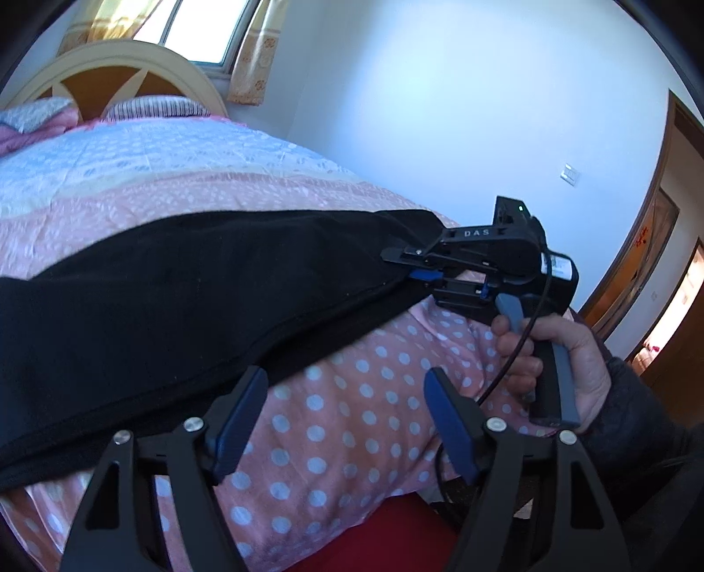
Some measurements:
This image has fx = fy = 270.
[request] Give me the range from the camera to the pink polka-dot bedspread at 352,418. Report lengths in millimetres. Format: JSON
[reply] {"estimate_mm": 148}
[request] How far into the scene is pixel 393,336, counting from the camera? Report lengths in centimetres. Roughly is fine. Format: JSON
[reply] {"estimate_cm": 21}
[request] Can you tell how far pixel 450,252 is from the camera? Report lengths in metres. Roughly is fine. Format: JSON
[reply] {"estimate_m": 0.21}
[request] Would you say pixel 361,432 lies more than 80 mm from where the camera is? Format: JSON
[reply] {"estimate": true}
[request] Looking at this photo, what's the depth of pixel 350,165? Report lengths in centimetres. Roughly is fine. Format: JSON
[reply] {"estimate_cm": 162}
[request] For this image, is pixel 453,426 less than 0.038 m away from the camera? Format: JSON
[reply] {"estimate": false}
